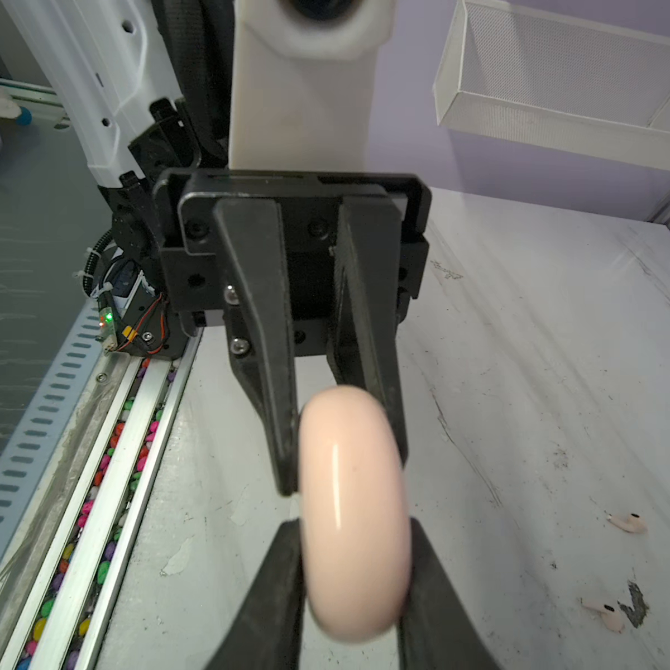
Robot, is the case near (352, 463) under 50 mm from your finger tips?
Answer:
yes
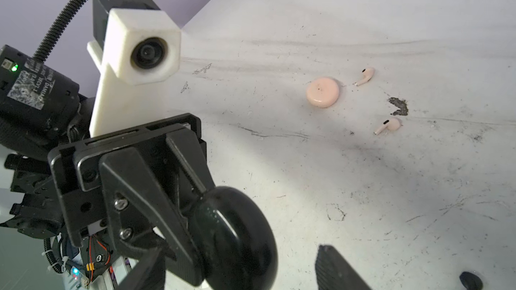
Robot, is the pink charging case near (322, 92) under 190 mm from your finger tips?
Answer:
no
